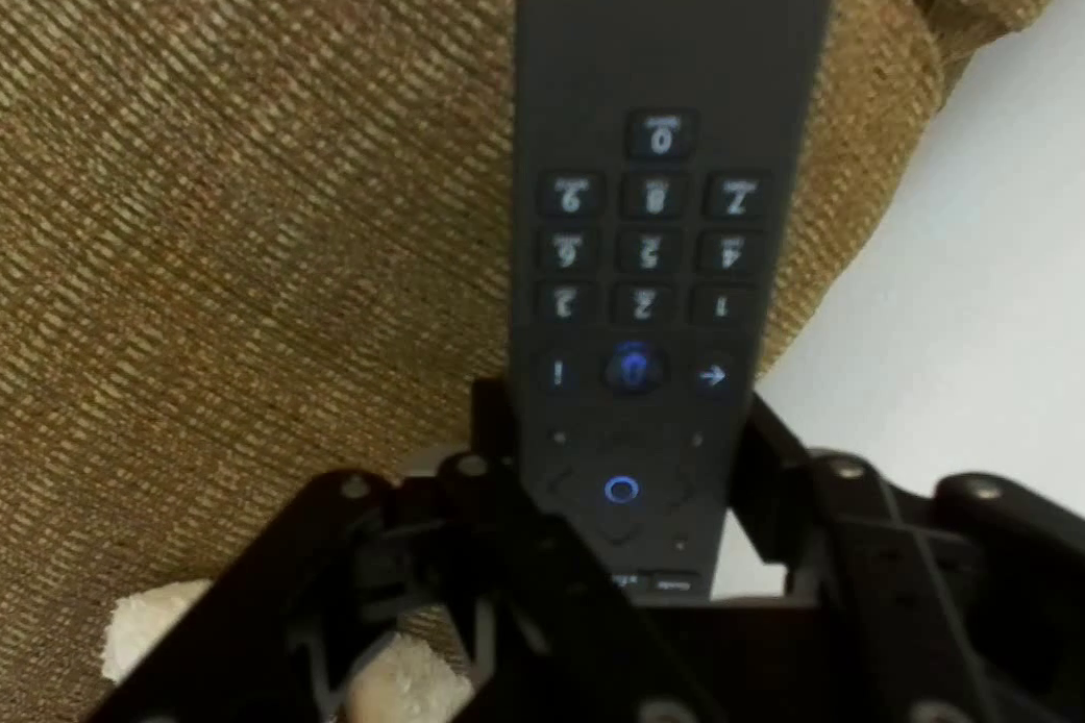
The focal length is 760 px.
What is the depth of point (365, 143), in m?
0.174
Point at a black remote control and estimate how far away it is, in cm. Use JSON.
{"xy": [668, 57], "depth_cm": 11.5}
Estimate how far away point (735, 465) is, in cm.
14.9
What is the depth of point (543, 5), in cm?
11.3
